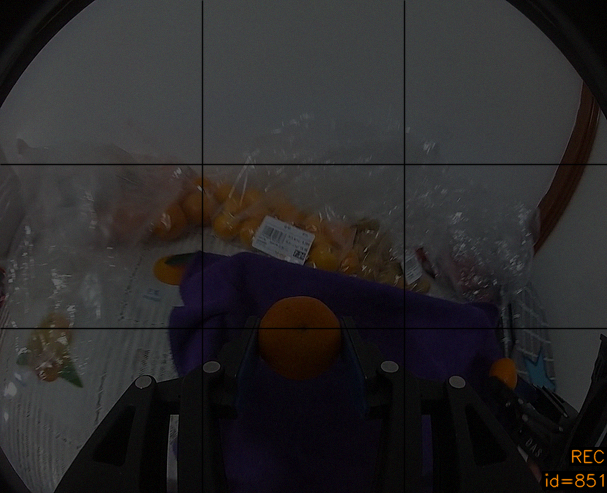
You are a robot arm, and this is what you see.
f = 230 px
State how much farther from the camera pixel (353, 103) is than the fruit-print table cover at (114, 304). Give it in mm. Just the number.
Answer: 88
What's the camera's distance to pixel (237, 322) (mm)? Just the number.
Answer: 160
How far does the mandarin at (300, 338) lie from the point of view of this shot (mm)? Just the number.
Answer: 100
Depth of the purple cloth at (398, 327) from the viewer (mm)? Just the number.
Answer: 224
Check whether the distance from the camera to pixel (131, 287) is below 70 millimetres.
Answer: Nope
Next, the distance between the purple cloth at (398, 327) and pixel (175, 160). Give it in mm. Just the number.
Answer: 333
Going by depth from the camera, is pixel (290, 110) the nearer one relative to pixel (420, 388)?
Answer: Nope
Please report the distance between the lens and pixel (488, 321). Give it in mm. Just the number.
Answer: 231
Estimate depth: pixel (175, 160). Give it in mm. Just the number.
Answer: 250
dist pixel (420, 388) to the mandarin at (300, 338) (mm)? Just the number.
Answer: 55
